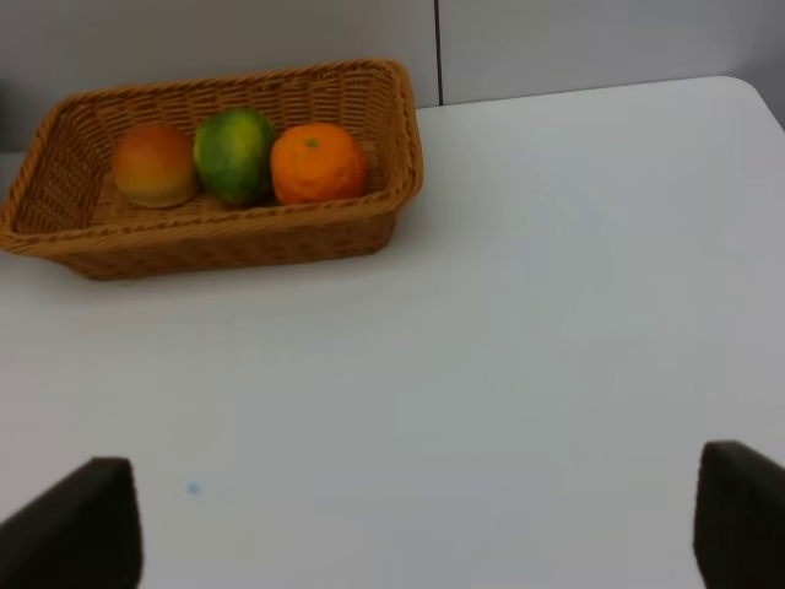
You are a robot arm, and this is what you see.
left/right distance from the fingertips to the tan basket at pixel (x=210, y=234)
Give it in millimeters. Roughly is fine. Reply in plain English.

Should be 120 mm to the left.

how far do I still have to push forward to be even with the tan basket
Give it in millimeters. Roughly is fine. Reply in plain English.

The tan basket is 362 mm ahead.

